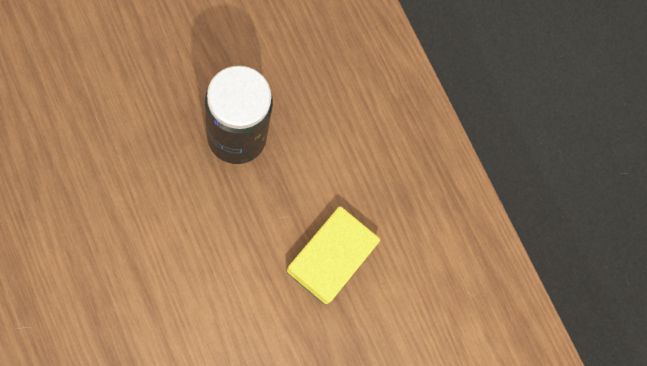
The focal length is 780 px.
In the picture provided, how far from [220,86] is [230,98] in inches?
0.68

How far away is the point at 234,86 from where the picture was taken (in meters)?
0.82

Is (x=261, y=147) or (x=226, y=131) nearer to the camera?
(x=226, y=131)

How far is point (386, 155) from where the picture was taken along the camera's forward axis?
97.1 cm

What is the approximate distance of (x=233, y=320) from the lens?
2.943ft

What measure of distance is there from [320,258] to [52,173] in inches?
12.95

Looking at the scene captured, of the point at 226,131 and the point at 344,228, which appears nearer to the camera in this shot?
the point at 226,131

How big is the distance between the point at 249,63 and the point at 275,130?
0.304 feet

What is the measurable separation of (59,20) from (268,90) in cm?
32.0

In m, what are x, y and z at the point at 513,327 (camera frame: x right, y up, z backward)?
(0.228, -0.173, -0.936)

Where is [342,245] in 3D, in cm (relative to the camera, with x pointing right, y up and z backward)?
(2.2, -7.1, -89.8)

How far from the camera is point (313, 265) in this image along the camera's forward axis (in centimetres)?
88.7

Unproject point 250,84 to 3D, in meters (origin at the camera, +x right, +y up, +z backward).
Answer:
(-0.076, 0.104, -0.819)

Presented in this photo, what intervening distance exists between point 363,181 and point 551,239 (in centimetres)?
108.0

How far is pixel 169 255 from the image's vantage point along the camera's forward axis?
907mm

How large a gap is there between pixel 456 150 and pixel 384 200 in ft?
0.38

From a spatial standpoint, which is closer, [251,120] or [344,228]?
[251,120]

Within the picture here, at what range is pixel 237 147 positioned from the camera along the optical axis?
34.39 inches

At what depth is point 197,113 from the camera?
0.95 m

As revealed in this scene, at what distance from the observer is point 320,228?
2.956 ft

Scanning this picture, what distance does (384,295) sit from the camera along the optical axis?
36.47 inches
